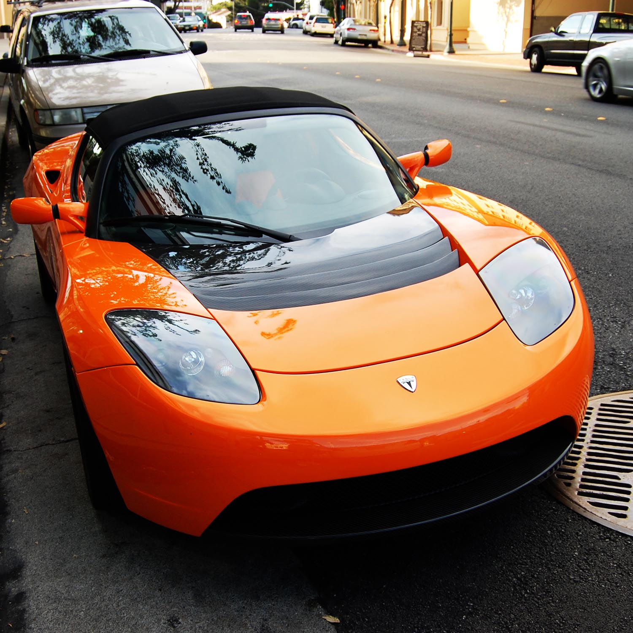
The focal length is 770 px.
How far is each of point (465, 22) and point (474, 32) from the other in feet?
7.42

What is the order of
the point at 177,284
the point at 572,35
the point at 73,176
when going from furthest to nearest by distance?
the point at 572,35 → the point at 73,176 → the point at 177,284

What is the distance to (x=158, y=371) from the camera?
2.30 meters

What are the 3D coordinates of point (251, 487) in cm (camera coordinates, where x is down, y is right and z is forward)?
(47, -18, 212)

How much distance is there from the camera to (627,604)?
2174 millimetres

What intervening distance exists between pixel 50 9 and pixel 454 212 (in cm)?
699

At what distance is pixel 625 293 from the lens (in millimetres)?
4383

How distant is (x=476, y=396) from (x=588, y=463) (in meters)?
0.96

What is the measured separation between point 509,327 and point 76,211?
1.88 m

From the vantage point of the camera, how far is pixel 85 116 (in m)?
7.33

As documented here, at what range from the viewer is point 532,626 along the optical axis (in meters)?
2.12

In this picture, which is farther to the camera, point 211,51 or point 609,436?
point 211,51

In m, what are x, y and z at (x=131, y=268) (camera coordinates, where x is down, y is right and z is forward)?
(-0.18, -0.67, 2.82)

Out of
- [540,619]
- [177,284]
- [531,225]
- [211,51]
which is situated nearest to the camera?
[540,619]

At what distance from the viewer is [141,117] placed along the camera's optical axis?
11.5ft

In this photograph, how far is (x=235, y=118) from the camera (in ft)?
11.4

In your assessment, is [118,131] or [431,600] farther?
[118,131]

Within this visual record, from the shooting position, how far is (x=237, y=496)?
2143 millimetres

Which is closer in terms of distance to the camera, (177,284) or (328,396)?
(328,396)

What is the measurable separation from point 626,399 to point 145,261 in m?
2.07

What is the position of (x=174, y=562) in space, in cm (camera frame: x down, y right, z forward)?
(80, -46, 251)

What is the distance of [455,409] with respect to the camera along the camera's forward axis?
2.18m

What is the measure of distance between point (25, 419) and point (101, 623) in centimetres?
148
